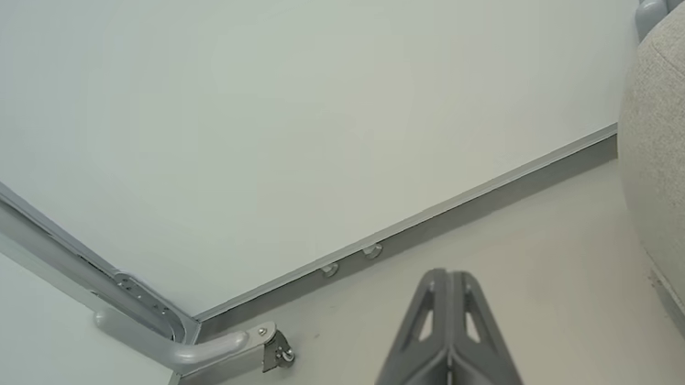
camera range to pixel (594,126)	25 in
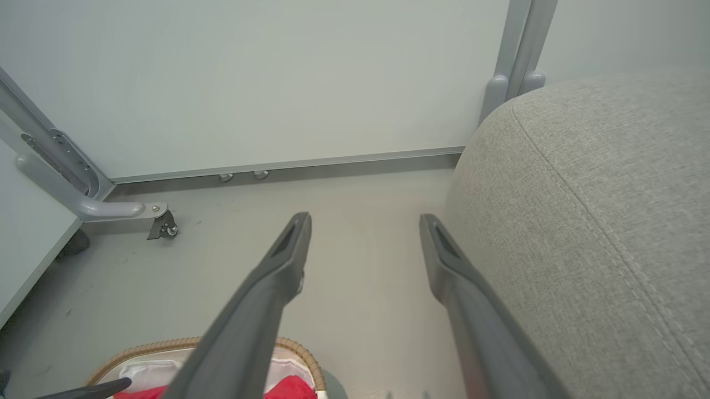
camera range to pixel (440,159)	28 in
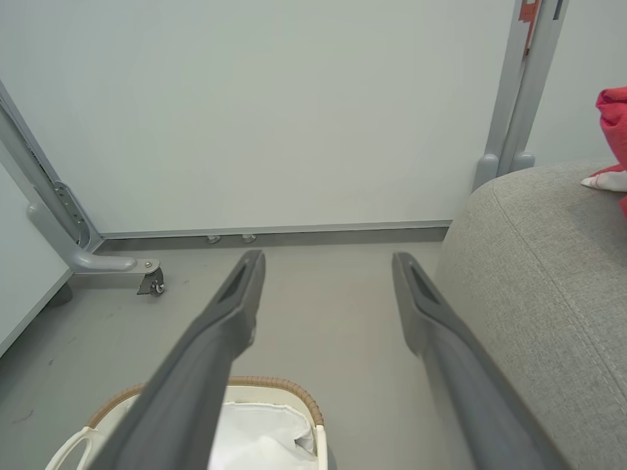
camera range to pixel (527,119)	22 in
